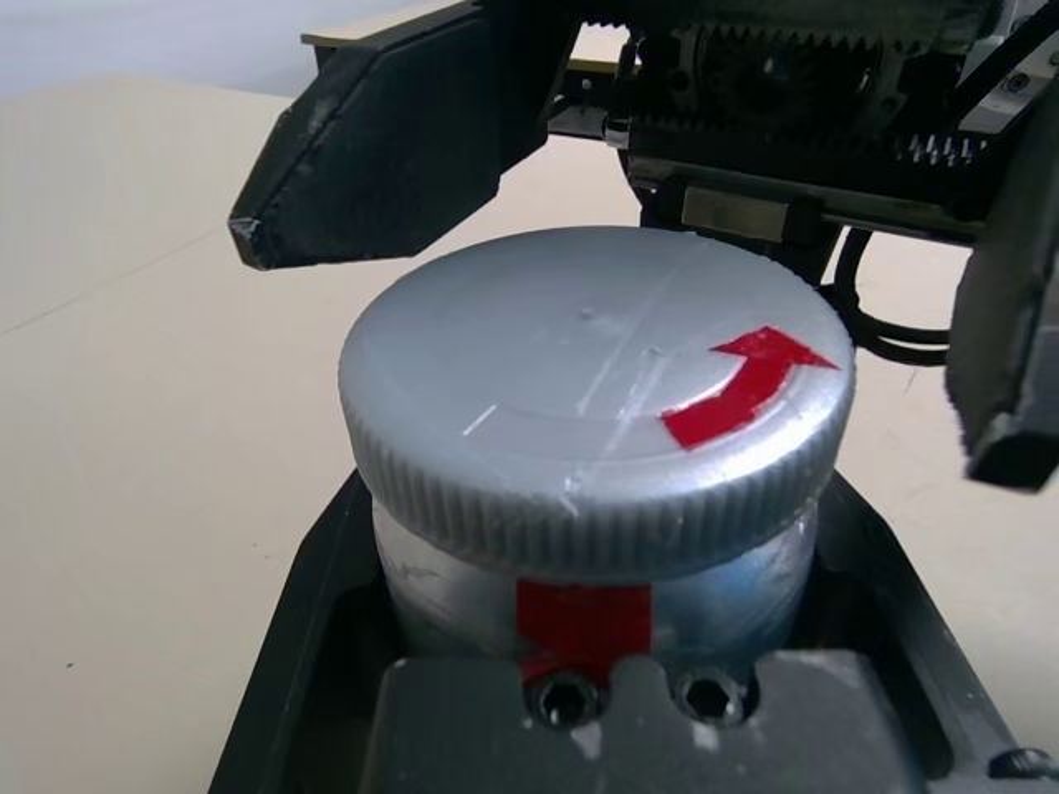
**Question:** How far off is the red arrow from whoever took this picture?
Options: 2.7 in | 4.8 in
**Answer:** 2.7 in

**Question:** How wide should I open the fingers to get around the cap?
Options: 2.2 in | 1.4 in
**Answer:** 2.2 in

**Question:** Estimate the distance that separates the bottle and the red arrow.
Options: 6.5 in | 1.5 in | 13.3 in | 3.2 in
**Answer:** 1.5 in

